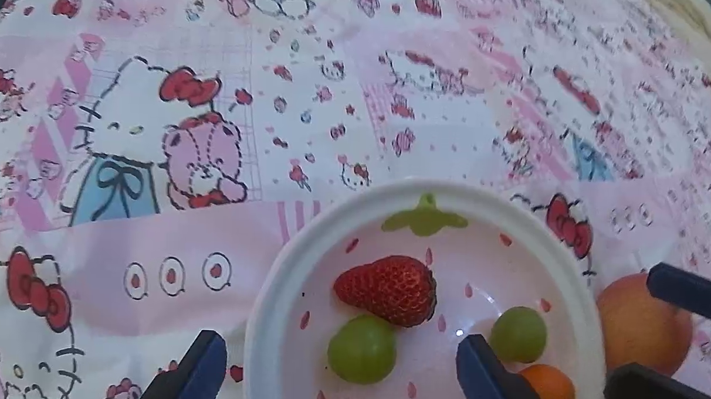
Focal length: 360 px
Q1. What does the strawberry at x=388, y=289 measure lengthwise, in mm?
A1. 45 mm end to end.

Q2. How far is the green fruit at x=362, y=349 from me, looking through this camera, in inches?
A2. The green fruit at x=362, y=349 sits about 6.1 in away.

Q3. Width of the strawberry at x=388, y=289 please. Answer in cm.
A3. Just about 3.1 cm.

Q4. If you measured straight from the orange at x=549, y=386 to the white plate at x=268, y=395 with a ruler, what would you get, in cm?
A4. Around 13.5 cm, point to point.

